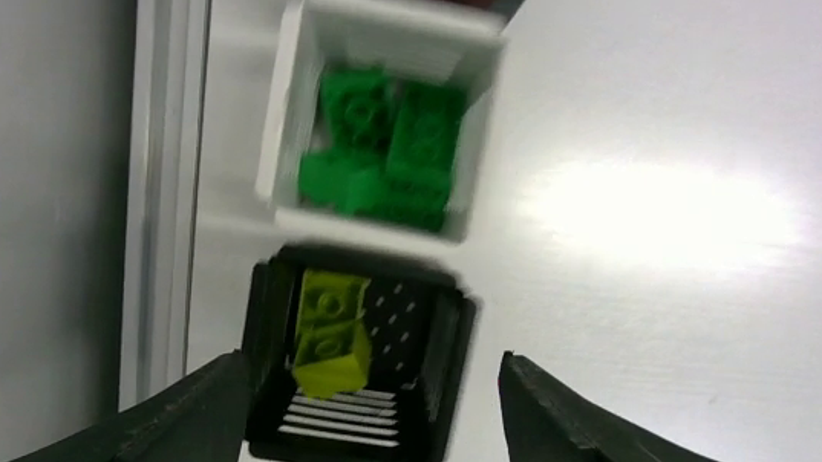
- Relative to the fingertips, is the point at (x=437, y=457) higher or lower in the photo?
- The point at (x=437, y=457) is lower in the photo.
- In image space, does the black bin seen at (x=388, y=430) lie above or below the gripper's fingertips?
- The black bin seen at (x=388, y=430) appears below the gripper's fingertips in the shot.
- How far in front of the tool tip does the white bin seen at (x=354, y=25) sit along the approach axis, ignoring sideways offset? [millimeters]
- 143 millimeters from the fingertips.
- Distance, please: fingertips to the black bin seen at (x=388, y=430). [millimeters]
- Around 126 millimeters to the black bin seen at (x=388, y=430).
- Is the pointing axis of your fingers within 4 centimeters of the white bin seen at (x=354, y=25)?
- yes
